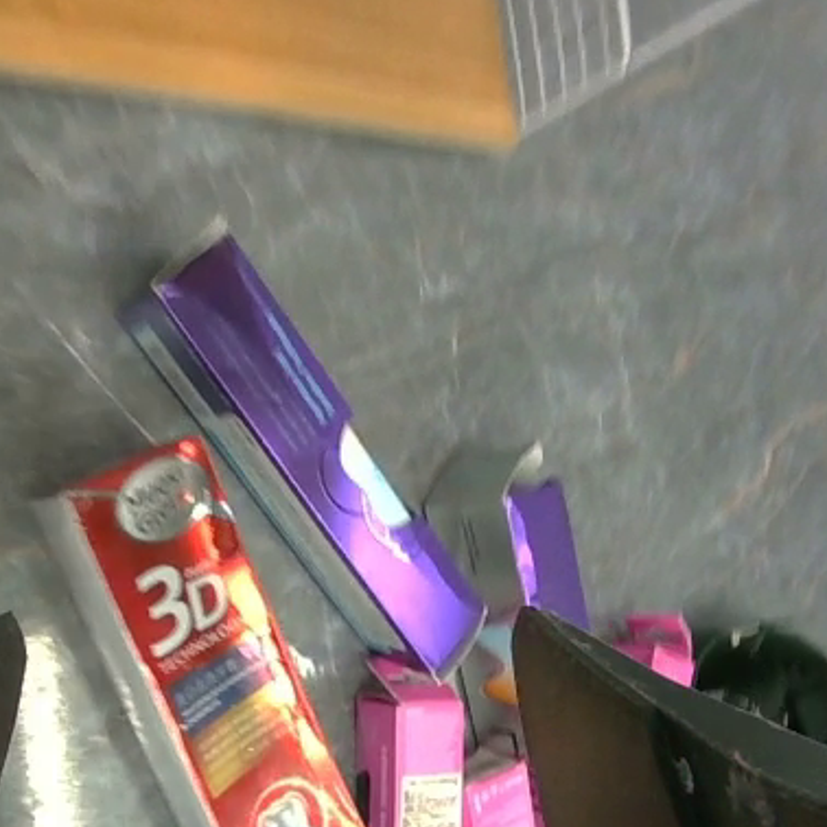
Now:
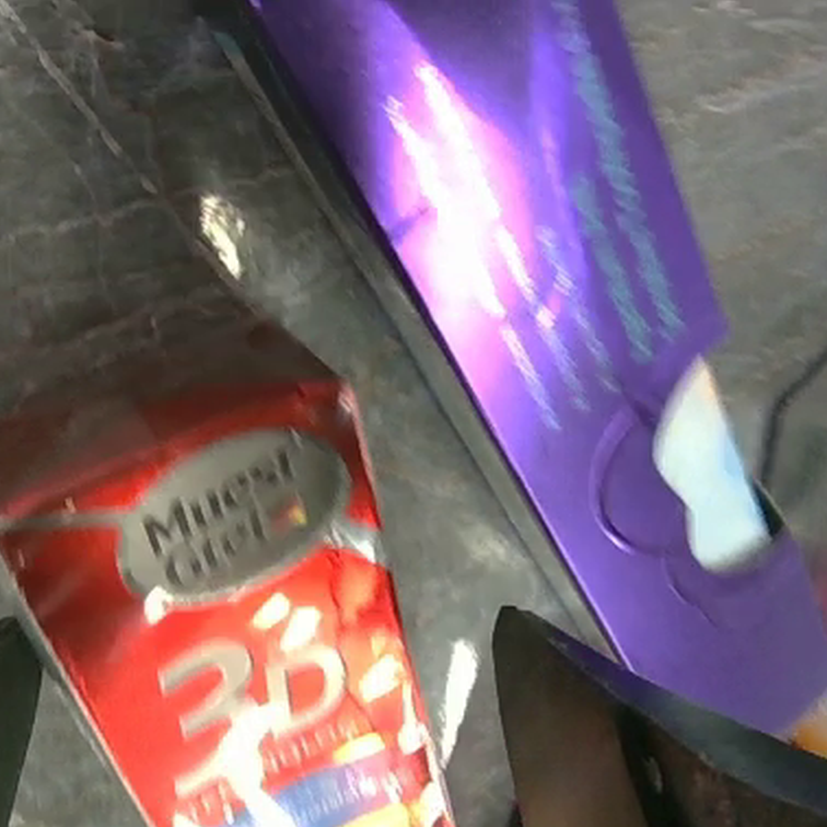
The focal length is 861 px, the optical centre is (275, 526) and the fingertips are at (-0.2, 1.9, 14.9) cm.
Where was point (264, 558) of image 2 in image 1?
[178, 520]
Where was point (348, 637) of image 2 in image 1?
[225, 569]
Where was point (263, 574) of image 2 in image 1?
[179, 528]
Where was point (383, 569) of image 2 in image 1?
[235, 527]
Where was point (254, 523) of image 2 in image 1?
[172, 502]
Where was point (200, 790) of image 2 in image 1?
[166, 658]
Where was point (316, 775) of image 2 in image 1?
[223, 656]
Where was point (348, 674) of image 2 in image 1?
[228, 592]
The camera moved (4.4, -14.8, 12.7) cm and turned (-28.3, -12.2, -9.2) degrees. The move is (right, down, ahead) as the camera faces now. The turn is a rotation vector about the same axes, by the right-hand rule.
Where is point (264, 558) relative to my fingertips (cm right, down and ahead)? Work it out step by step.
Match in image 1: (178, 520)
Lens distortion: small
Without the rotation = (178, 520) rotated by (28.3, 12.2, 9.2) degrees = (406, 52)
Disparity in y = 52 - 558 = -506 px
Pixels from centre = 52 - 526 = -474 px
Depth = (focal length * move down - pixels from centre * move ahead) / disparity = (861 * (-14.8) - (-474) * 12.7) / (-506) = (-12742.8 - (-6019.8)) / (-506) = -6723 / (-506) = 13.3 cm
Right of the camera = (x - centre x) * depth / focal length = (264 - 275) * 13.3 / 861 = -0.2 cm
Down from the camera = (y - centre y) * depth / focal length = (558 - 526) * 13.3 / 861 = 0.5 cm
From the fingertips = (right, down, depth) - fingertips = (-0.2, 0.5, 13.3) - (-0.2, 1.9, 14.9) = (0.0, -1.4, -1.6) cm
Would closing now pinch that exact spot? no
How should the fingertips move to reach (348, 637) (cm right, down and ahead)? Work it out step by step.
Match in image 1: (225, 569)
Lens distortion: small
Without the rotation = (225, 569) rotated by (28.3, 12.2, 9.2) degrees = (448, 121)
Disparity in y = 121 - 637 = -516 px
Pixels from centre = 121 - 526 = -405 px
Depth = (focal length * move down - pixels from centre * move ahead) / disparity = (861 * (-14.8) - (-405) * 12.7) / (-516) = (-12742.8 - (-5143.5)) / (-516) = -7599.3 / (-516) = 14.7 cm
Right of the camera = (x - centre x) * depth / focal length = (348 - 275) * 14.7 / 861 = 1.2 cm
Down from the camera = (y - centre y) * depth / focal length = (637 - 526) * 14.7 / 861 = 1.9 cm
From the fingertips = (right, down, depth) - fingertips = (1.2, 1.9, 14.7) - (-0.2, 1.9, 14.9) = (1.4, 0.0, -0.2) cm
Would closing now pinch that exact spot? yes
